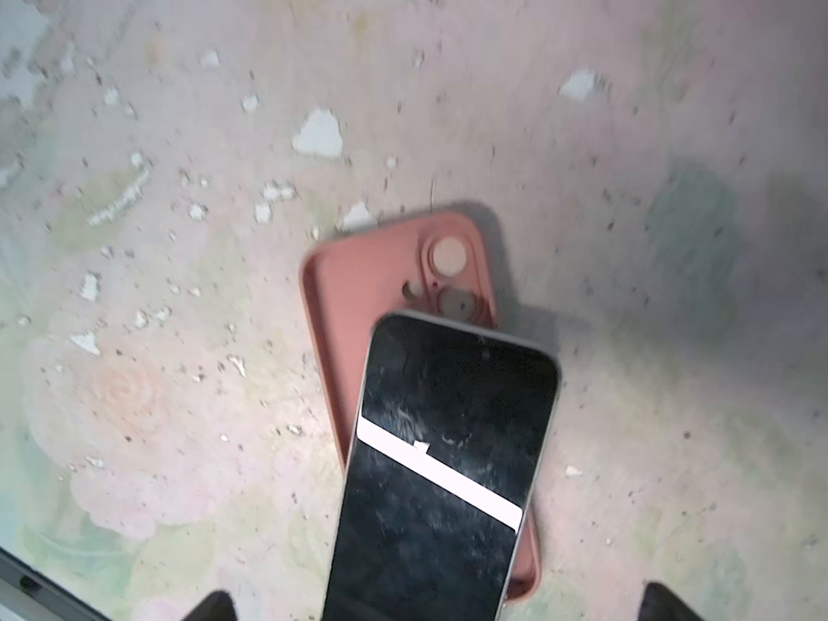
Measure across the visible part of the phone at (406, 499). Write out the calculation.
True size ≈ 6.9 cm
Endpoints: (345, 484), (520, 529)
Apparent size = √((520 − 345)² + (529 − 484)²) = 181 px
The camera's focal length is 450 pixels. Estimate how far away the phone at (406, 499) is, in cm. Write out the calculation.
Distance from the camera = focal length × true size / apparent size = 450 × 6.9 / 181 = 17.2 cm
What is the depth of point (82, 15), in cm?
18.9
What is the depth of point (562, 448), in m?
0.183
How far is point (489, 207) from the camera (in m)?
0.175
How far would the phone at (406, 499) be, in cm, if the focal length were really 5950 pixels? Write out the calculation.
Distance from the camera = focal length × true size / apparent size = 5950 × 6.9 / 181 = 226.8 cm
